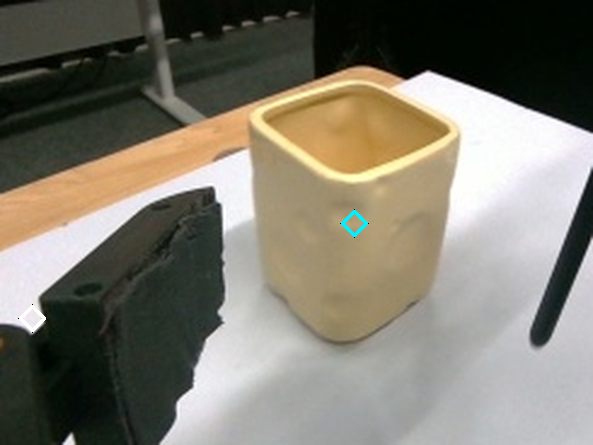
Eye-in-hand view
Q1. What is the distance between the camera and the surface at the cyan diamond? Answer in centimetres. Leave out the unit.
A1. 22.5

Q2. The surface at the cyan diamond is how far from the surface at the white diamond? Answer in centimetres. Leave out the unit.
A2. 19.2

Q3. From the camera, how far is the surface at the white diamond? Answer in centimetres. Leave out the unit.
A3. 30.9

